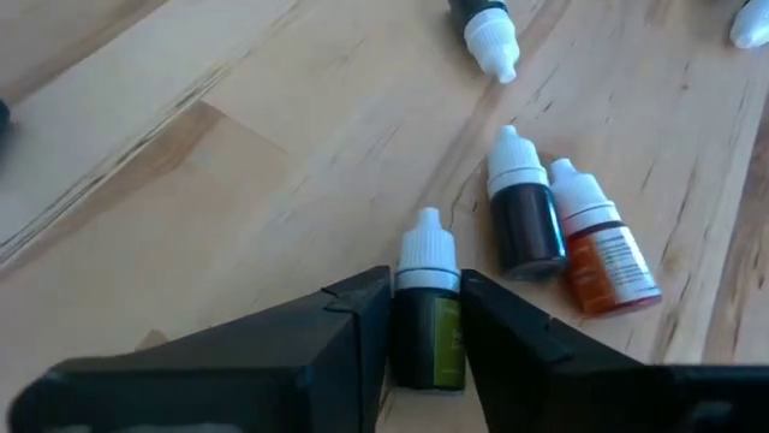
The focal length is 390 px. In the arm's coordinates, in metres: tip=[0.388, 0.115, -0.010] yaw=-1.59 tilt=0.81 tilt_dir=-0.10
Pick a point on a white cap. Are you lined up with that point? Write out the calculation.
White cap: at (427, 245)
Spot straight below the gripper: (429, 283)
Error right in the image ~ -0.003 m
Error up in the image ~ 0.005 m
Image right, in the arm's axes = (cos(yaw), sin(yaw)) = (cos(-1.59), sin(-1.59)) = (-0.019, -1.000)
Image up, in the arm's axes = (-sin(yaw), cos(yaw)) = (1.000, -0.019)
Move = error right * image right + error up * image up = -0.003 * (-0.019, -1.000) + 0.005 * (1.000, -0.019) = (0.005, 0.003) m
New position = tip + move = (0.388, 0.115) + (0.005, 0.003) = (0.393, 0.118) m
Distance to move = sqrt(0.005**2 + 0.003**2) = 0.006 m
Lined up (within 0.02 m)? 0.006 < 0.02, so yes
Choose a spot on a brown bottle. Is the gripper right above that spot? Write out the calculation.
Brown bottle: at (528, 217)
Spot straight below the gripper: (429, 283)
Error right in the image ~ 0.023 m
Error up in the image ~ 0.013 m
Image right, in the arm's axes = (cos(yaw), sin(yaw)) = (cos(-1.59), sin(-1.59)) = (-0.019, -1.000)
Image up, in the arm's axes = (-sin(yaw), cos(yaw)) = (1.000, -0.019)
Move = error right * image right + error up * image up = 0.023 * (-0.019, -1.000) + 0.013 * (1.000, -0.019) = (0.013, -0.023) m
New position = tip + move = (0.388, 0.115) + (0.013, -0.023) = (0.401, 0.092) m
Distance to move = sqrt(0.013**2 + (-0.023)**2) = 0.026 m
Lined up (within 0.02 m)? 0.026 >= 0.02, so no
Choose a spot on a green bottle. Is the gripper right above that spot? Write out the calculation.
Green bottle: at (429, 337)
Spot straight below the gripper: (429, 283)
Error right in the image ~ -0.004 m
Error up in the image ~ -0.017 m
Image right, in the arm's axes = (cos(yaw), sin(yaw)) = (cos(-1.59), sin(-1.59)) = (-0.019, -1.000)
Image up, in the arm's axes = (-sin(yaw), cos(yaw)) = (1.000, -0.019)
Move = error right * image right + error up * image up = -0.004 * (-0.019, -1.000) + (-0.017) * (1.000, -0.019) = (-0.017, 0.004) m
New position = tip + move = (0.388, 0.115) + (-0.017, 0.004) = (0.371, 0.119) m
Distance to move = sqrt((-0.017)**2 + 0.004**2) = 0.017 m
Lined up (within 0.02 m)? 0.017 < 0.02, so yes
